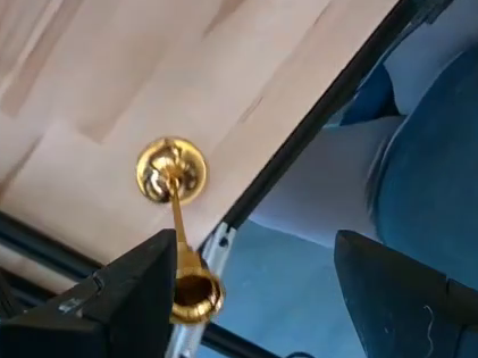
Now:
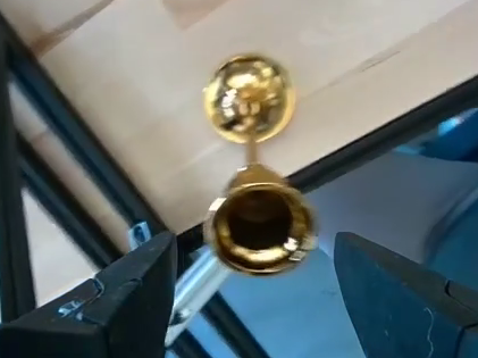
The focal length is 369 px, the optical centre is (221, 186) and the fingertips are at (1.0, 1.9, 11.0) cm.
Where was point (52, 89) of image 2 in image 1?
[17, 226]
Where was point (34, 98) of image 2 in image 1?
[5, 239]
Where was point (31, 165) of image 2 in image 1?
[22, 290]
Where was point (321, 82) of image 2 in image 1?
[218, 139]
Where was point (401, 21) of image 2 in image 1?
[256, 75]
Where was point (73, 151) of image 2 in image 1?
[53, 267]
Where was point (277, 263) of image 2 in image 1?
[208, 313]
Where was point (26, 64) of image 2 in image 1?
out of view
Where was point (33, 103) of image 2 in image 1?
[6, 244]
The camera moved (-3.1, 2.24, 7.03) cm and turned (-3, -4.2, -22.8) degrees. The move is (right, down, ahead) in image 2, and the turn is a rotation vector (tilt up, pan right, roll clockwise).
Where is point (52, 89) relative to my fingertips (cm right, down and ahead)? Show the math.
Match in image 1: (17, 226)
Lens distortion: small
Corrected for the turn = (17, 226) rotated by (3, 4.2, 22.8) degrees = (54, 132)
Shift in y = 132 - 89 = 43 px
Pixels from centre = 132 - 186 = -54 px
Depth = (focal length * move down - pixels from centre * move ahead) / shift = (369 * 2.24 - (-54) * 7.03) / 43 = (826.56 - (-379.62)) / 43 = 1206.18 / 43 = 28.1 cm
Right of the camera ~ -13.0 cm
Down from the camera ~ -7.5 cm
From the fingertips = (right, down, depth) - fingertips = (-13.0, -7.5, 28.1) - (1.0, 1.9, 11.0) = (-14.0, -9.4, 17.1) cm
Is that point where the fingertips would close? no
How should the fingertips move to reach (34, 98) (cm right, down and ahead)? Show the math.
Match in image 1: (5, 239)
Lens distortion: small
Corrected for the turn = (5, 239) rotated by (3, 4.2, 22.8) degrees = (40, 139)
Shift in y = 139 - 98 = 41 px
Pixels from centre = 139 - 186 = -47 px
Depth = (focal length * move down - pixels from centre * move ahead) / shift = (369 * 2.24 - (-47) * 7.03) / 41 = (826.56 - (-330.41)) / 41 = 1156.97 / 41 = 28.2 cm
Right of the camera ~ -14.4 cm
Down from the camera ~ -6.8 cm
From the fingertips = (right, down, depth) - fingertips = (-14.4, -6.8, 28.2) - (1.0, 1.9, 11.0) = (-15.4, -8.7, 17.2) cm
Is that point where the fingertips would close? no
